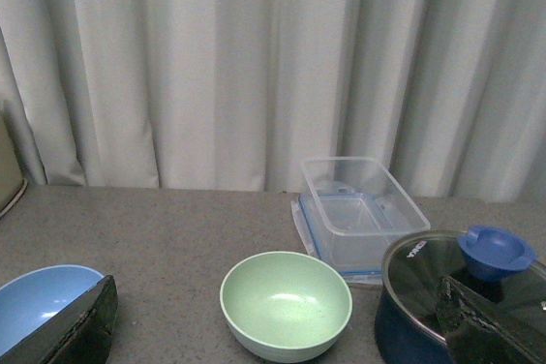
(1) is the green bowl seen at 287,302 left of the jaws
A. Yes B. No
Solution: B
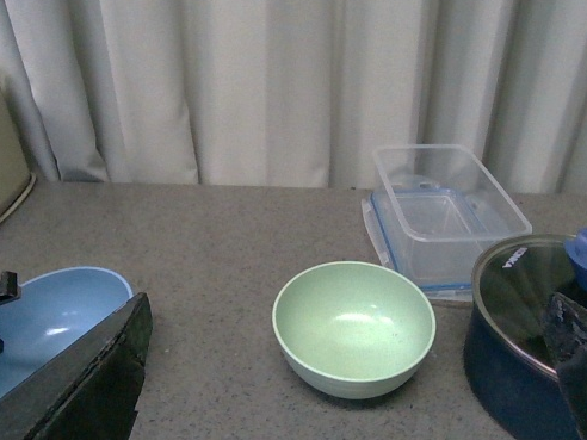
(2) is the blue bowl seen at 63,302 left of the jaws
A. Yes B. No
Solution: A
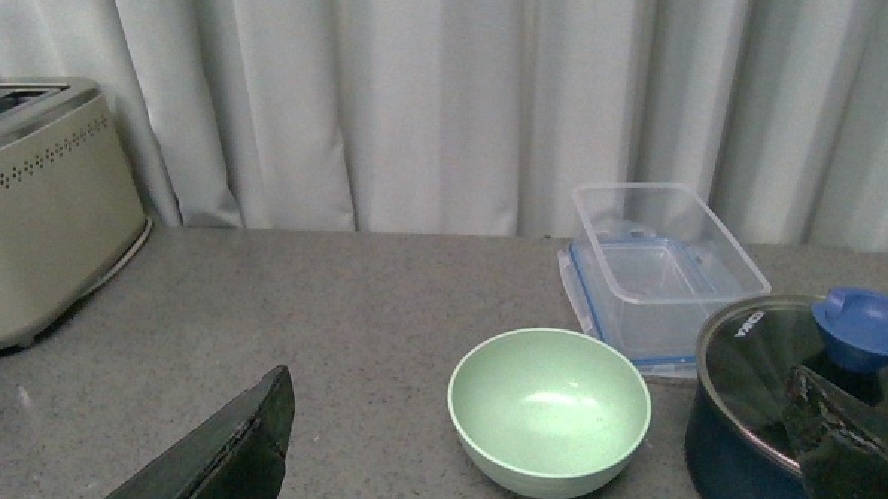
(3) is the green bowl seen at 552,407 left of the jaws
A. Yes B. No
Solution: B
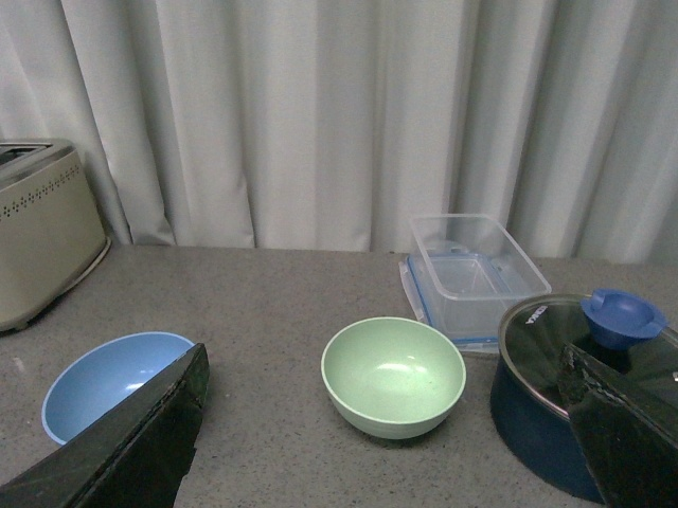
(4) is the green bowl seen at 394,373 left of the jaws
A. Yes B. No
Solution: B
